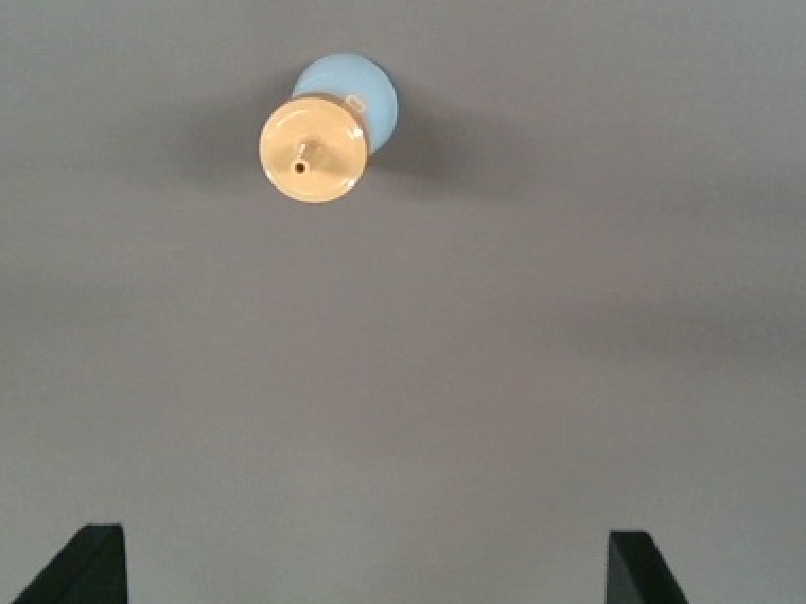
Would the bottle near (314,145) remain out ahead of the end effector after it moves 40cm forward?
no
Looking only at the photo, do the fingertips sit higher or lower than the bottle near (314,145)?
lower
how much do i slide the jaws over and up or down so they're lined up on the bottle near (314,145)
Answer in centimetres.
4.2cm to the left, then 8.3cm up
